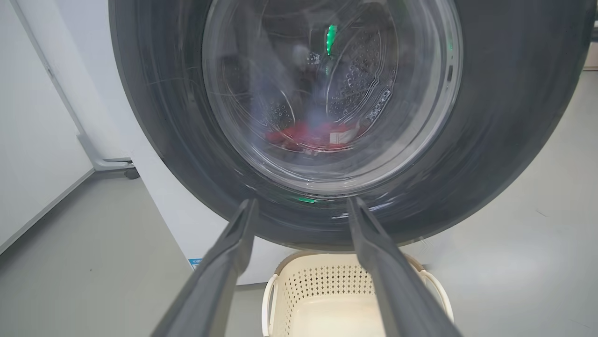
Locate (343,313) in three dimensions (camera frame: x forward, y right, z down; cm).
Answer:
(48.6, 9.4, 28.1)

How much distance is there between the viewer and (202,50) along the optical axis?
278 millimetres

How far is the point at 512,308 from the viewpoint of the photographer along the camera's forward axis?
1.553 feet

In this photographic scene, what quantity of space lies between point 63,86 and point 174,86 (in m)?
1.02

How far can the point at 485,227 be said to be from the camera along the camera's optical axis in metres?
0.68

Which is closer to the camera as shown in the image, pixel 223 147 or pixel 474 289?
pixel 223 147

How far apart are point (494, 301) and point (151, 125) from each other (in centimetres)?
72.8

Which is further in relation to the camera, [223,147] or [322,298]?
[322,298]

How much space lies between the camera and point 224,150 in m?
0.33

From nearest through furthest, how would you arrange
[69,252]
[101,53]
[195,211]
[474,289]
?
1. [101,53]
2. [195,211]
3. [474,289]
4. [69,252]

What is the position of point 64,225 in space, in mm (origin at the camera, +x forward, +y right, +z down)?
(795, -858, 156)

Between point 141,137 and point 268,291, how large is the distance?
29.8 centimetres

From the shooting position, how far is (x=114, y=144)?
101.1cm

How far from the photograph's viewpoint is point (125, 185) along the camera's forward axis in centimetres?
98.9

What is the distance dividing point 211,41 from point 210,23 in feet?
0.07

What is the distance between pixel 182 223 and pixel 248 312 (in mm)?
254

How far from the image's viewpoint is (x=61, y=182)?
2.851 ft

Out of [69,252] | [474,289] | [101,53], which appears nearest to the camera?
[101,53]

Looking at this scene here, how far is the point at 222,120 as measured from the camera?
0.33 m

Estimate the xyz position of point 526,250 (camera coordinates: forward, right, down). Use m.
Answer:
(0.597, 0.621, 0.184)

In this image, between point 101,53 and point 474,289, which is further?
point 474,289

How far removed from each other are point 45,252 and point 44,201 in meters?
0.22

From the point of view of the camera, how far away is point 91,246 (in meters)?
0.70
